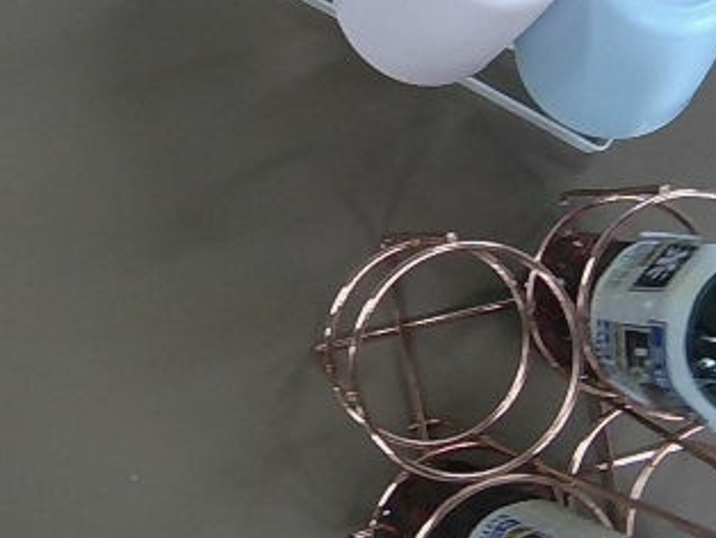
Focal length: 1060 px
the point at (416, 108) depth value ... 19.4 in
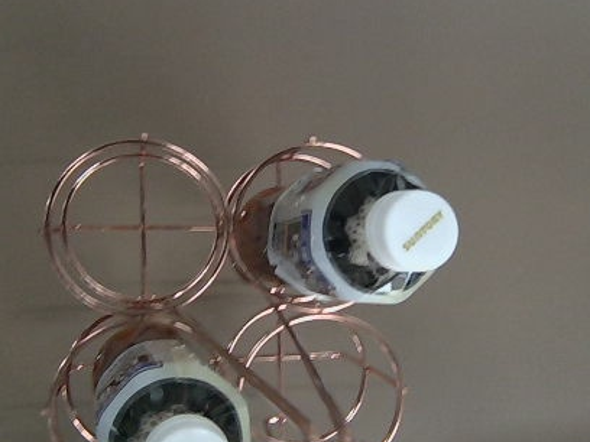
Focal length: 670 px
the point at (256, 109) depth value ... 20.5 in
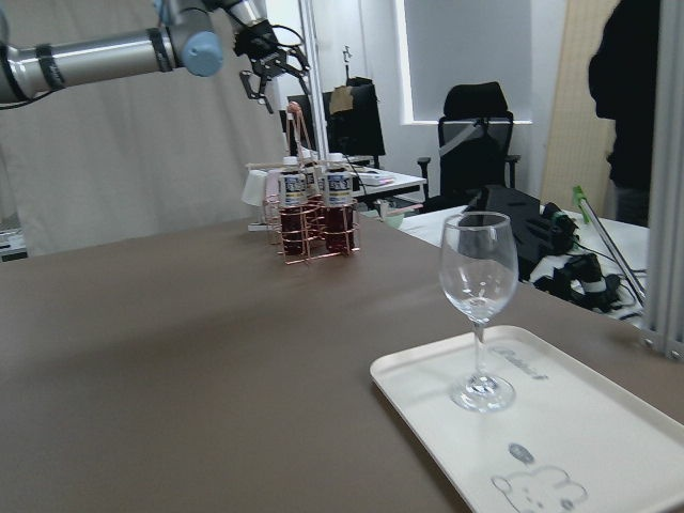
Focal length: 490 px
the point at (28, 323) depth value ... 35.5 in
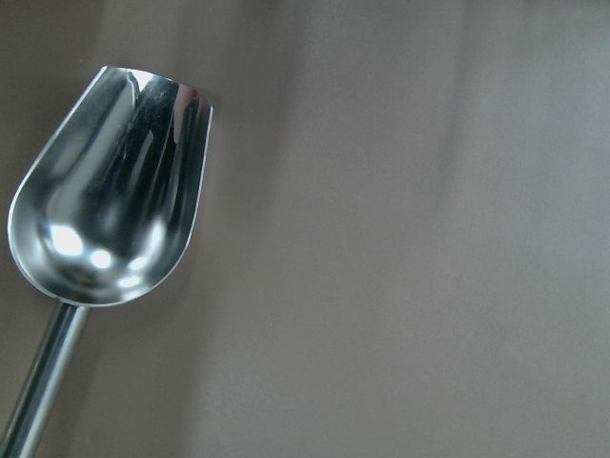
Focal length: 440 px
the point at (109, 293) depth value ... 9.8 in
